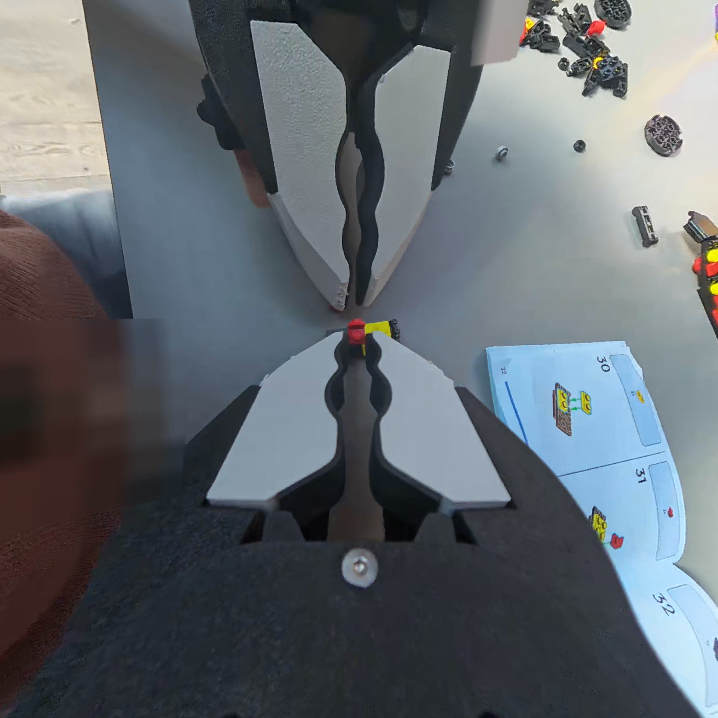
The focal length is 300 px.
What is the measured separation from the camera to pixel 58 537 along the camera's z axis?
0.159 meters

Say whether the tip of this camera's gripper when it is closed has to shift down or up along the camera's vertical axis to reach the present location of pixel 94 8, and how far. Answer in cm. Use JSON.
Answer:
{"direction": "up", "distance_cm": 17.7}

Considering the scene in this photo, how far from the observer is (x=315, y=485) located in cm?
6.7

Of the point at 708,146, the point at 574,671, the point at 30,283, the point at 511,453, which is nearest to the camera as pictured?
the point at 574,671

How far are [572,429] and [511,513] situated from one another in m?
0.132

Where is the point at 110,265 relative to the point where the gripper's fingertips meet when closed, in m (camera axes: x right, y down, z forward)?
(-0.203, -0.066, 0.103)

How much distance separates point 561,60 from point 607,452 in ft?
0.908

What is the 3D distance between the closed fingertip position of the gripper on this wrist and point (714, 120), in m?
0.365

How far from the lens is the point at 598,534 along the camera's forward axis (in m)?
0.154

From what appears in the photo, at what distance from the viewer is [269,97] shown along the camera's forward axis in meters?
0.090

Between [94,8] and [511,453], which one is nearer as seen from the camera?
[511,453]

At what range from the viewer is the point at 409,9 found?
3.59 inches

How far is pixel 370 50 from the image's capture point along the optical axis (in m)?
0.107

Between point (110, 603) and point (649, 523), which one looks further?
point (649, 523)

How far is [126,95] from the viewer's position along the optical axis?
0.517ft

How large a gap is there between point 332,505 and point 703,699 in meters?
0.233

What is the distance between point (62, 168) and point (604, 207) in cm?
121.6

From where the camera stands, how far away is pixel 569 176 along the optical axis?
21.0 centimetres

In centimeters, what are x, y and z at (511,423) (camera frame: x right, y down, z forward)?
(8.0, 3.4, 15.8)

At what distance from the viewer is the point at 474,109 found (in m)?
0.202

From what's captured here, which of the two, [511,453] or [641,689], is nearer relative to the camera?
[641,689]

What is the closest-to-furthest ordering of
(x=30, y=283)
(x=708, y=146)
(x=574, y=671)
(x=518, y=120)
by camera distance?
(x=574, y=671) → (x=30, y=283) → (x=518, y=120) → (x=708, y=146)

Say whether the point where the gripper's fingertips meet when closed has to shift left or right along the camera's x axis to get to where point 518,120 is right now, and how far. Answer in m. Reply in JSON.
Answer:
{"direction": "right", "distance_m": 0.111}

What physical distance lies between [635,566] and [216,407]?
23.8 centimetres

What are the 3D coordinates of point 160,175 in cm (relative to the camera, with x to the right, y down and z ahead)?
(-10.2, -9.4, 15.5)

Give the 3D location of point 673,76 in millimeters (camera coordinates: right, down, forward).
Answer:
(259, -233, 248)

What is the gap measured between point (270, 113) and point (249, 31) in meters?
0.017
